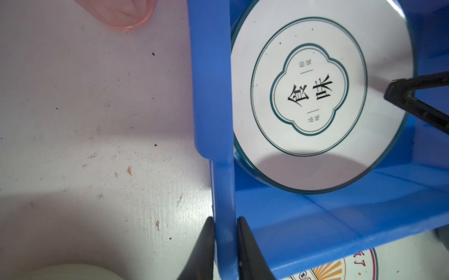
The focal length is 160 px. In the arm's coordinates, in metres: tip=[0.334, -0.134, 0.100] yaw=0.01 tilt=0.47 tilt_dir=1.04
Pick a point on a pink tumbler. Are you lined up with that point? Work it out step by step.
Pink tumbler: pixel (124, 15)
Going straight down, the gripper lands at: (224, 228)
Offset right in the image ≈ -0.071 m
Offset up in the image ≈ 0.154 m
Image right, in the arm's axes = (cos(yaw), sin(yaw)) = (cos(0.01), sin(0.01)) = (1.000, 0.010)
Image up, in the arm's axes = (-sin(yaw), cos(yaw)) = (-0.010, 1.000)
Move = offset right × image right + offset up × image up = -0.071 × (1.000, 0.010) + 0.154 × (-0.010, 1.000) = (-0.073, 0.153) m
Target = tip + move = (0.334, -0.134) + (-0.073, 0.153) = (0.261, 0.019) m
Length of the move = √((-0.073)² + 0.153²) = 0.170 m
Lined up (within 0.02 m)? 0.170 ≥ 0.02, so no
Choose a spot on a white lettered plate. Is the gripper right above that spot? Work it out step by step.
White lettered plate: pixel (320, 54)
Going straight down, the gripper lands at: (224, 228)
Offset right in the image ≈ 0.112 m
Offset up in the image ≈ 0.124 m
Image right, in the arm's axes = (cos(yaw), sin(yaw)) = (cos(0.01), sin(0.01)) = (1.000, 0.010)
Image up, in the arm's axes = (-sin(yaw), cos(yaw)) = (-0.010, 1.000)
Move = offset right × image right + offset up × image up = 0.112 × (1.000, 0.010) + 0.124 × (-0.010, 1.000) = (0.111, 0.125) m
Target = tip + move = (0.334, -0.134) + (0.111, 0.125) = (0.445, -0.009) m
Length of the move = √(0.111² + 0.125²) = 0.167 m
Lined up (within 0.02 m)? 0.167 ≥ 0.02, so no
